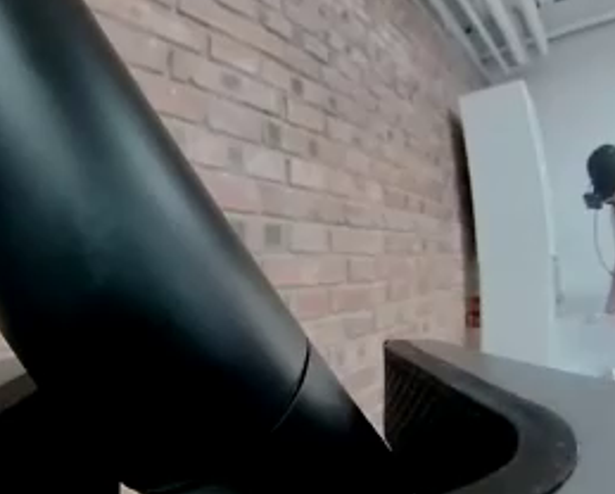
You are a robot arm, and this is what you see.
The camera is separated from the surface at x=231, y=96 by 49.9 cm.
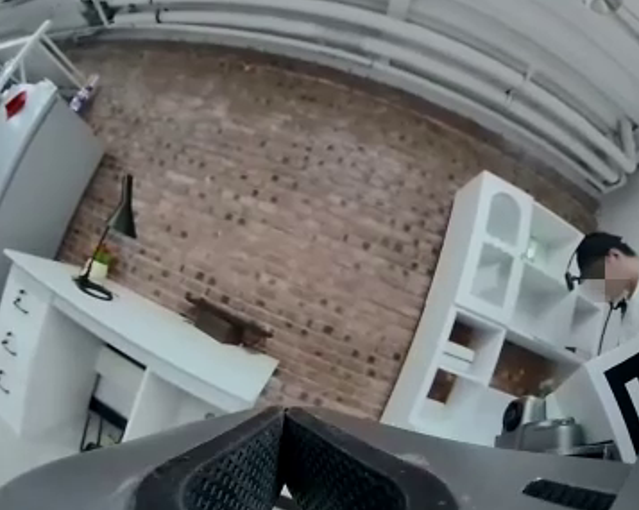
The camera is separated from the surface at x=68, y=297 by 63.9 cm.
